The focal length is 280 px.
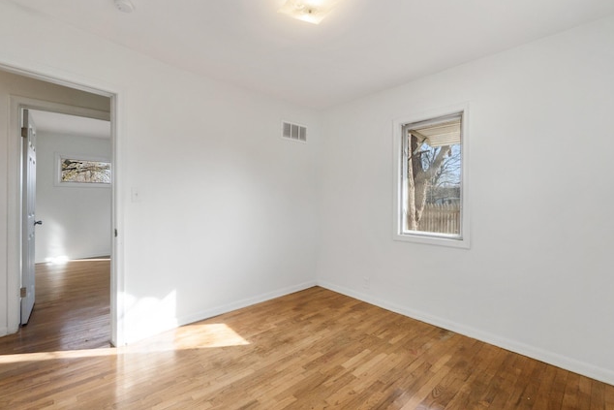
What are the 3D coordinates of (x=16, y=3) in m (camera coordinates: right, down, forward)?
(-2.01, -1.39, 1.92)

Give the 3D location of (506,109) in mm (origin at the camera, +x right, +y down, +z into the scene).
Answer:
(1749, -842, 2422)

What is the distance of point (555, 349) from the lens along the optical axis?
217 cm

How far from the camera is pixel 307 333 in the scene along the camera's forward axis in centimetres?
266

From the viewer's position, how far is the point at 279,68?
2783mm

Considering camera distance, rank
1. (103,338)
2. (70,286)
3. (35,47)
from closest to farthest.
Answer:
(35,47) < (103,338) < (70,286)

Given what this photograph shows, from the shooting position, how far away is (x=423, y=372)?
207 centimetres

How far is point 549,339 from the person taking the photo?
2201 millimetres

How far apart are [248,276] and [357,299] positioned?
1423 millimetres

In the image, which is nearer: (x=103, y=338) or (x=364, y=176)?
(x=103, y=338)

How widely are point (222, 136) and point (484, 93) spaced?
2663 mm

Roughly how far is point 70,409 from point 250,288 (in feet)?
6.24

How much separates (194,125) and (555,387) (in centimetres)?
370

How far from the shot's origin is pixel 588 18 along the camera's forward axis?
200cm

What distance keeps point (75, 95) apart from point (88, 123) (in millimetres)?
2758

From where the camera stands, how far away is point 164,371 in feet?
6.74

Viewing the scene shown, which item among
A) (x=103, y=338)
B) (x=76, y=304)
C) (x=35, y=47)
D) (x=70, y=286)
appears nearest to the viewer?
(x=35, y=47)

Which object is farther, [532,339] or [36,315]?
[36,315]

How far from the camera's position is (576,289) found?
6.89 ft

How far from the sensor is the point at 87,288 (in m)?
3.96

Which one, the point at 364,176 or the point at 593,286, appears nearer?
the point at 593,286

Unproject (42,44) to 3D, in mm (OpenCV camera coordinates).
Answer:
(-1951, -1185, 2044)

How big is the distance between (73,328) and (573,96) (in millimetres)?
4820
